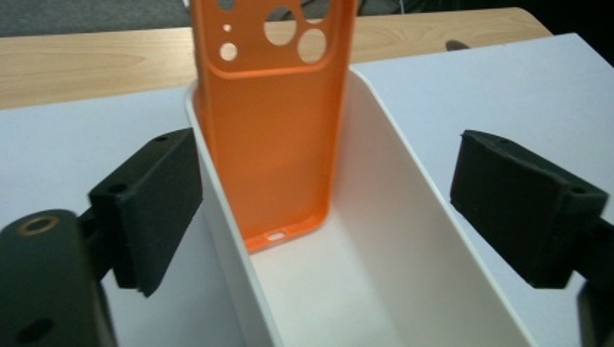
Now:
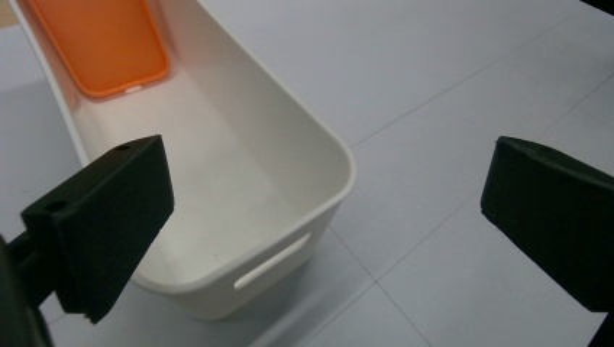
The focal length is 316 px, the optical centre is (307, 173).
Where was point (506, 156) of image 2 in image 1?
on the gripper
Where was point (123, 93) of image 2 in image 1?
[264, 243]
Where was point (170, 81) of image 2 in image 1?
[318, 232]
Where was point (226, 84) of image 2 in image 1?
[440, 327]
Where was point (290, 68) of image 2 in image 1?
hidden
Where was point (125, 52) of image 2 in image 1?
[284, 199]
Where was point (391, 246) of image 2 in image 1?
out of view
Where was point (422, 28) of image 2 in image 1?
hidden
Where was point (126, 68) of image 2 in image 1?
[278, 215]
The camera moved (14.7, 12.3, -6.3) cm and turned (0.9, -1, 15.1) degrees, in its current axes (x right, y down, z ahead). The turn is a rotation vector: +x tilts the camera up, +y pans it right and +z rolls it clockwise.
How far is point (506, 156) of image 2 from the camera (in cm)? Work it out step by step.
Same point in image 1: it moves with the camera, so can't triangulate
Depth by eye ≈ 7.9 cm
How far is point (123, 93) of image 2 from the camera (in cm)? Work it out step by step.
Same point in image 1: (264, 243)
Lens distortion: small
Corrected for the turn = (264, 243) rotated by (-0.9, 1, -15.1) degrees = (290, 256)
Shift in x = 290 - 123 = 167 px
Pixels from centre = 290 - 307 = -17 px
Depth = (focal length × move right - pixels from centre × move ahead) / shift = (316 × 14.7 - (-17) × (-6.3)) / 167 = (4645.2 - 107.1) / 167 = 4538.1 / 167 = 27.2 cm
